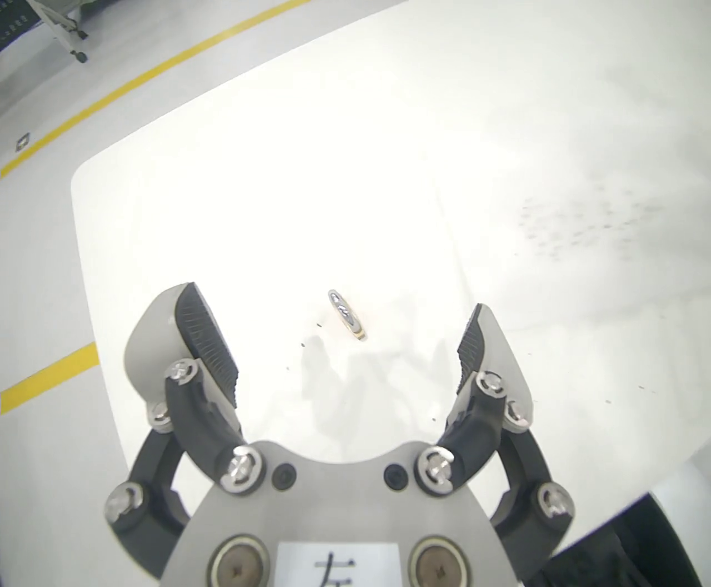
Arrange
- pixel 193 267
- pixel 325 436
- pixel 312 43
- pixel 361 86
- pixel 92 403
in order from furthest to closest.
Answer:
pixel 92 403 > pixel 312 43 > pixel 361 86 > pixel 193 267 > pixel 325 436

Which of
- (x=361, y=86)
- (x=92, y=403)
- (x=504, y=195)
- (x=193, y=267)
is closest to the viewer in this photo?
(x=504, y=195)

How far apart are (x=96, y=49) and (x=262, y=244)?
9.084 feet

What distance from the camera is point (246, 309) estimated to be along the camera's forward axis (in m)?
0.260

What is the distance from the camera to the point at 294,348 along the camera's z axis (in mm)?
247

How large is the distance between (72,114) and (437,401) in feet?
8.389

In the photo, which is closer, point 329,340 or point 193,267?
point 329,340

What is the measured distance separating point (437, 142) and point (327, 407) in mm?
286

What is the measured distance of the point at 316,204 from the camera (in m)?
0.275

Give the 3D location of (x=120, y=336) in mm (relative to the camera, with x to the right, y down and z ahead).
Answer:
(-237, 44, 269)

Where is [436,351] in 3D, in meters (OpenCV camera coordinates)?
(0.080, 0.051, 0.233)

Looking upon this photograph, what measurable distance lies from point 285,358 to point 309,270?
0.086 m

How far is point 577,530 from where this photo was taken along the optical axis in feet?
0.633

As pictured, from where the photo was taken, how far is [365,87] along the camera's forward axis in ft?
0.990

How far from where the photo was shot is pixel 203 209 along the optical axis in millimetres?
290

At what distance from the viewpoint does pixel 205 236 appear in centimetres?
28.2

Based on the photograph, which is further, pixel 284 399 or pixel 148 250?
pixel 148 250

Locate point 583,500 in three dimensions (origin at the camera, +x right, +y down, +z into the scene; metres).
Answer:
(0.195, 0.169, 0.197)

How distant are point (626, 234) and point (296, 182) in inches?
12.93

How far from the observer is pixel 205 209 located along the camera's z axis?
28.9 centimetres

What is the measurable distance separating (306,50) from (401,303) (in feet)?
1.144

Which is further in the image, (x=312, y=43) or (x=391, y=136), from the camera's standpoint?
(x=312, y=43)

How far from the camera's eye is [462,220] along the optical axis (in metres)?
0.253
